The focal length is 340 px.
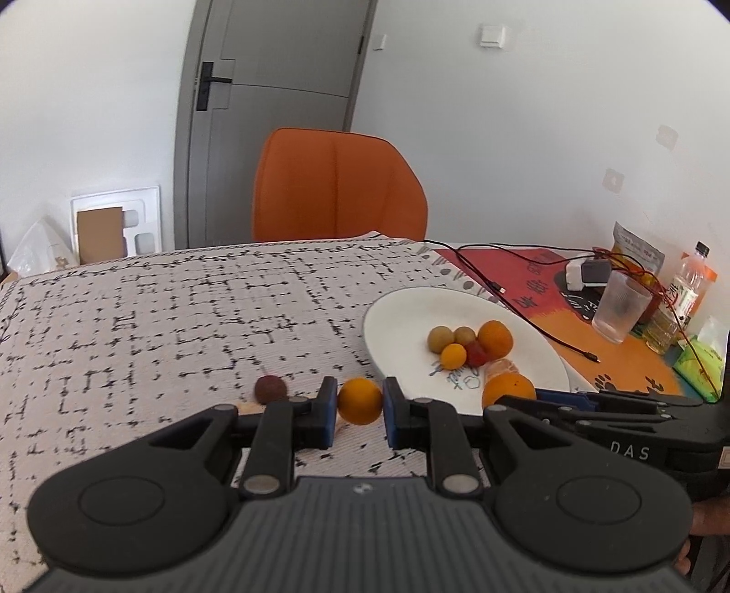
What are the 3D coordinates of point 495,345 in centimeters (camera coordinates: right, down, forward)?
(13.4, 4.1, 32.1)

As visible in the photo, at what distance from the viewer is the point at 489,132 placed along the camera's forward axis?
3.138 ft

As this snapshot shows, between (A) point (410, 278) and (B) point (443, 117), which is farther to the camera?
(B) point (443, 117)

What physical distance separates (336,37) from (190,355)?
1735mm

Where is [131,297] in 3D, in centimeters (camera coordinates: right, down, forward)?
(-25.6, -0.8, 31.5)

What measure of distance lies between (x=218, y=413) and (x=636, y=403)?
23.7 cm

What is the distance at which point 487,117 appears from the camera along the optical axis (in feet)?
3.097

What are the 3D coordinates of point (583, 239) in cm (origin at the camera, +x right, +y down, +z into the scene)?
(59.6, -17.4, 76.3)

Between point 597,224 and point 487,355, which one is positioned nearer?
point 487,355

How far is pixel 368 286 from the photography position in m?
0.428

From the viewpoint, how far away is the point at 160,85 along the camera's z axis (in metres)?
1.059

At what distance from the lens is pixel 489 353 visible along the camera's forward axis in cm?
32.5

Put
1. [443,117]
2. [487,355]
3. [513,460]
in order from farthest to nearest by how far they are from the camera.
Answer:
[443,117]
[487,355]
[513,460]

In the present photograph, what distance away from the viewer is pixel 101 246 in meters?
1.227

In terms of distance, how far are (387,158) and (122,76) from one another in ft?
4.121

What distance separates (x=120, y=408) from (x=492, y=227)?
108.0 cm

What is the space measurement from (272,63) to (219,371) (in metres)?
1.574

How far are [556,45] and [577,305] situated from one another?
2.569 ft

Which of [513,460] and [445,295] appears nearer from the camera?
[513,460]

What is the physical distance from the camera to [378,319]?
0.317 m

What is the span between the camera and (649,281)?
20.17 inches

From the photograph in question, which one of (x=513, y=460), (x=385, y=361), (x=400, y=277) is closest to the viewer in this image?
(x=513, y=460)

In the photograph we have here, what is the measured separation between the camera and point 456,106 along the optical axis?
3.429 feet
